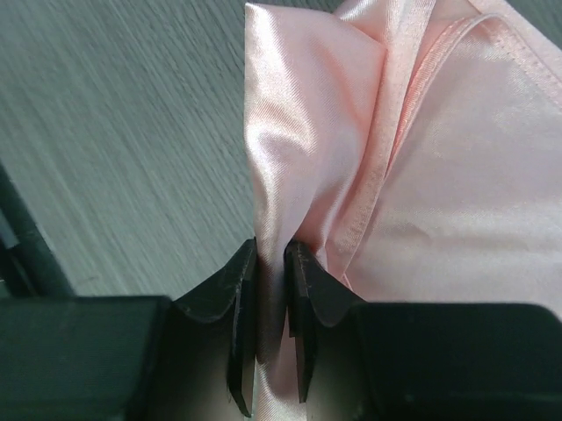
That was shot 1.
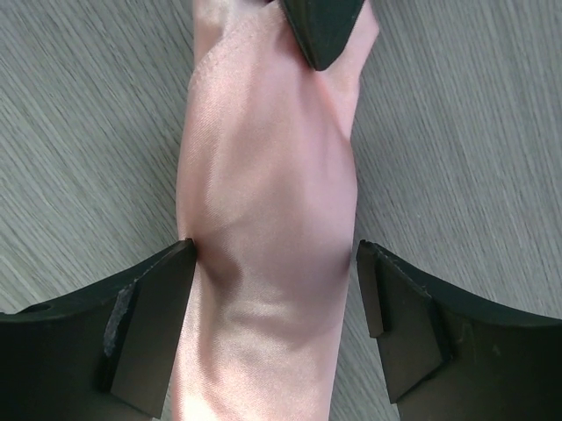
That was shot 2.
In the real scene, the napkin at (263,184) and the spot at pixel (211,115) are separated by 3.2 cm, point to point.
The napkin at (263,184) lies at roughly 12.9 cm from the camera.
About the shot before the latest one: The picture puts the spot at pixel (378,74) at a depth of 13.0 cm.
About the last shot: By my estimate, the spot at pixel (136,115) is 13.8 cm from the camera.
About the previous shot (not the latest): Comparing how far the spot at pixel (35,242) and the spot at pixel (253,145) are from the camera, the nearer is the spot at pixel (253,145).
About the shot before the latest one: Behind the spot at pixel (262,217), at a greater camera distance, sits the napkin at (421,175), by 2.1 cm.
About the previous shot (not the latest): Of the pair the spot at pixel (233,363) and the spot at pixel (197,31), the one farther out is the spot at pixel (197,31).
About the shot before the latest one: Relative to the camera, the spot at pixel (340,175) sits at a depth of 12.9 cm.
